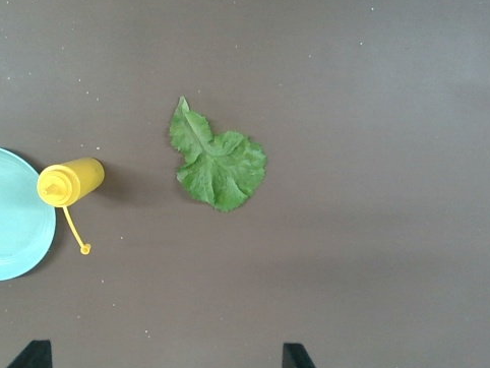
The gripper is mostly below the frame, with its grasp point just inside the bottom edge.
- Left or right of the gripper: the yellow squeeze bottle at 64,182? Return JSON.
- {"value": "left"}
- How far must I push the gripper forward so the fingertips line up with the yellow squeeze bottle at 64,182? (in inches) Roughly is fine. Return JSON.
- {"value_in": 11}
